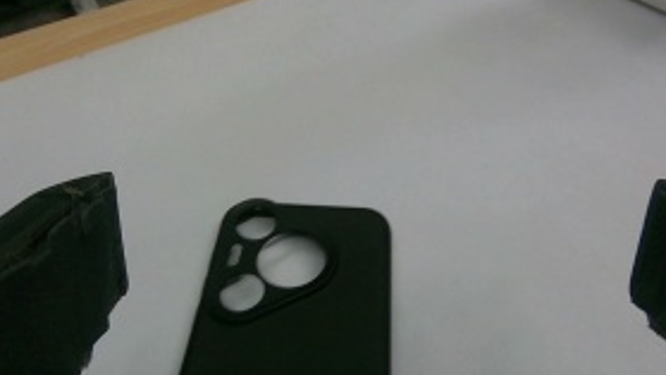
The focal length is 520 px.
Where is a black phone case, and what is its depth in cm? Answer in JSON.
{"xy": [290, 345], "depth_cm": 19.5}
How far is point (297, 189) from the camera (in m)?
0.263
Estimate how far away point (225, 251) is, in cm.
22.7
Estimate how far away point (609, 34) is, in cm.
35.9
